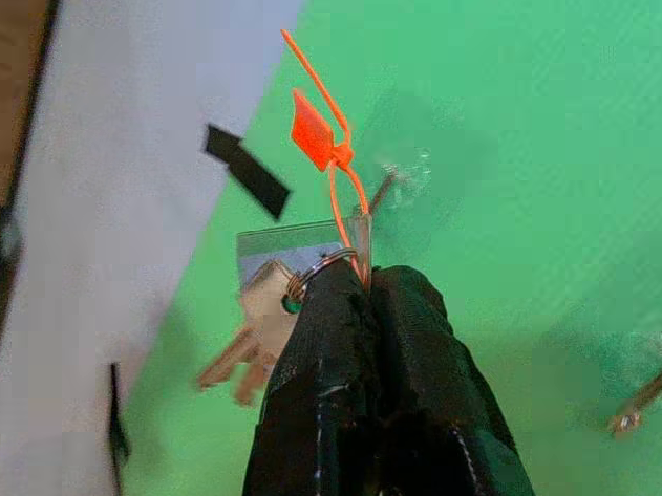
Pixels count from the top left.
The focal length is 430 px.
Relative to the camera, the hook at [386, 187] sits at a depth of 0.164 m.
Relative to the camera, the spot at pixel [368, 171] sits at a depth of 0.170 m.
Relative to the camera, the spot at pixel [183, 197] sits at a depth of 0.264 m.
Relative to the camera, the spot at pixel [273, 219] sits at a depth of 0.206 m.
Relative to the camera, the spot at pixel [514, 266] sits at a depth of 0.135 m.
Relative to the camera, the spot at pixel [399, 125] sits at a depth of 0.162 m.
